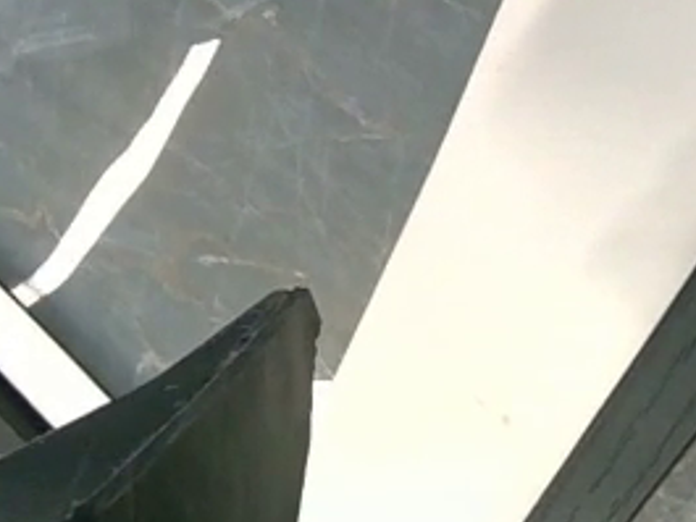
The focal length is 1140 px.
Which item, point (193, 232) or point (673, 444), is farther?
point (193, 232)

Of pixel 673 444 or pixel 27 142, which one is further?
pixel 27 142

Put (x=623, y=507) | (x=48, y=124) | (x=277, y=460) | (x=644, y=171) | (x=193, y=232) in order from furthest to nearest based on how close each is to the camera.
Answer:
(x=48, y=124) > (x=193, y=232) > (x=623, y=507) > (x=644, y=171) > (x=277, y=460)

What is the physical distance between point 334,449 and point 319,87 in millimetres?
84

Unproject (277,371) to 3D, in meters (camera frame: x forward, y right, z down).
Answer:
(0.128, -0.007, 0.012)

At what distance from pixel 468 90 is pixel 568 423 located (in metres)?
0.066

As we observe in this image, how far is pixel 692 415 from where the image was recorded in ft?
0.632

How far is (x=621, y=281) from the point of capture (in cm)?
19.6

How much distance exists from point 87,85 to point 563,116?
0.129 meters

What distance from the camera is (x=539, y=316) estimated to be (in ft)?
0.690

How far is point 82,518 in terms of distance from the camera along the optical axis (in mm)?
80

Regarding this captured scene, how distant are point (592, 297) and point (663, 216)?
2.2 cm

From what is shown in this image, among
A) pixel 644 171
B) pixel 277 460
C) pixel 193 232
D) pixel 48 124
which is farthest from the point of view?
pixel 48 124

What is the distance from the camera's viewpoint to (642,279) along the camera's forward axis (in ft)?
0.634

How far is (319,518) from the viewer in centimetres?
27.3

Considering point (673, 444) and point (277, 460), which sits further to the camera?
point (673, 444)

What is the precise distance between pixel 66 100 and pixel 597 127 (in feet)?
0.474

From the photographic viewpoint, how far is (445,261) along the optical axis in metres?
0.222

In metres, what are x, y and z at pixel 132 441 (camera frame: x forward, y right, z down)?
(0.097, -0.017, 0.014)

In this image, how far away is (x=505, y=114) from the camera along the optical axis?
0.200 m

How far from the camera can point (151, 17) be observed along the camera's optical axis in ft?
0.830

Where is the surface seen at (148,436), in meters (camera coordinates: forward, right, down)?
(0.098, -0.016, 0.014)

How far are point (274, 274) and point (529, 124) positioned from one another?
3.13 inches
